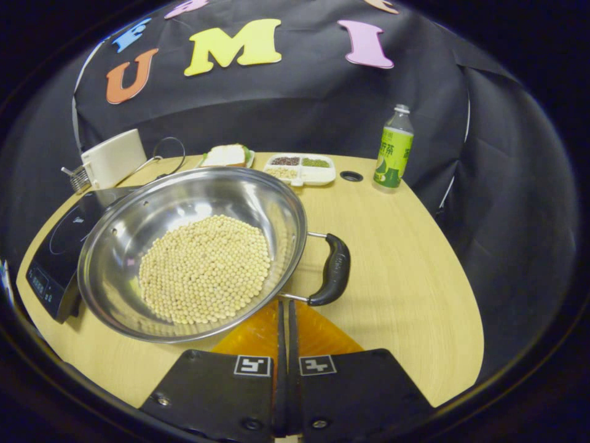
Any idea how far the surface at [174, 331] is from the surface at [365, 232]? [millimetres] Number only.
283
From where this photo was taken, how far away is the surface at [180, 301]? [millimetres] Number only.
169
The shiny pot at [190, 247] to the round wooden table at [410, 277], how far? [millimetres] Number only.
293
Tell me if the surface at [232, 107] is nearer to the camera than 800 mm. Answer yes or no.
yes
Work out how far the surface at [174, 331] is from the camera's viewpoint. [millimetres] Number only.
126
Looking at this photo, is the shiny pot at [190, 247] farther from the camera than the surface at [424, 168]? Answer yes or no.
no
Answer this for the image: the surface at [298, 177] closer to the camera than the round wooden table at [410, 277]? Answer yes or no.
no
